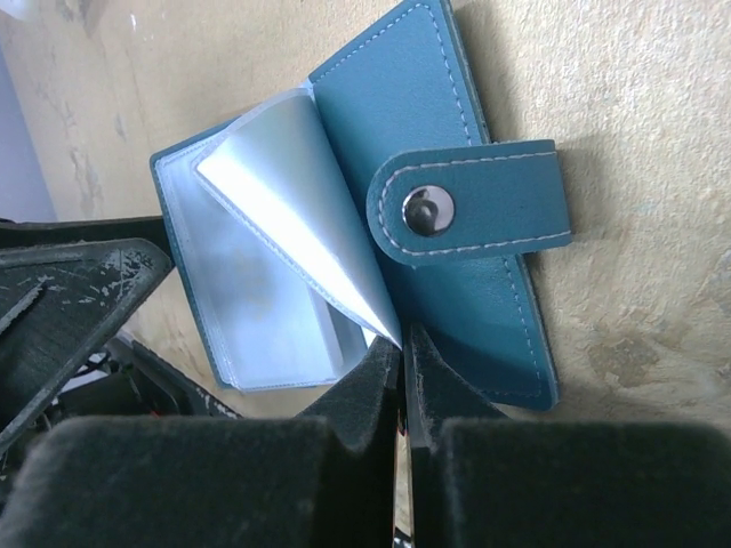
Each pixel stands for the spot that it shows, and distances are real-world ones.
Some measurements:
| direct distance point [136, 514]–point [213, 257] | 6.4 inches. |
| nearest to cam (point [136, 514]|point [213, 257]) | Point [136, 514]. |
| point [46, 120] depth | 19.4 inches. |
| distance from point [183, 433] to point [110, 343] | 21.5 inches. |
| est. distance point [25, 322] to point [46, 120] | 16.5 inches. |
